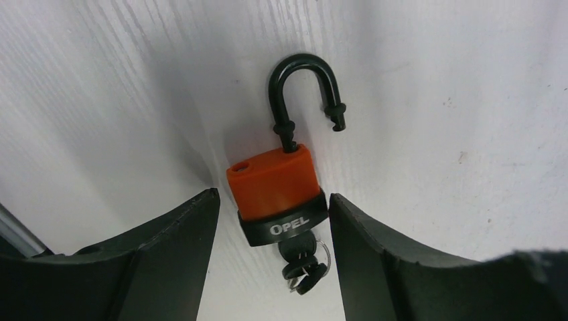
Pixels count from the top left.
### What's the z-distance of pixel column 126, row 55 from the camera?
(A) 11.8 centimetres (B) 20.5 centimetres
A

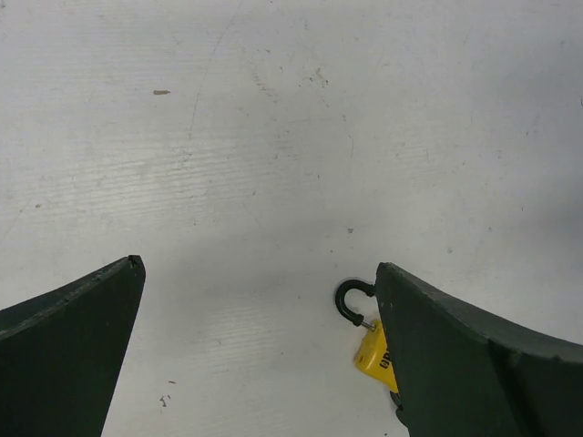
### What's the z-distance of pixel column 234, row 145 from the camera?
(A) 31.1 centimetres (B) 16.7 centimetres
A

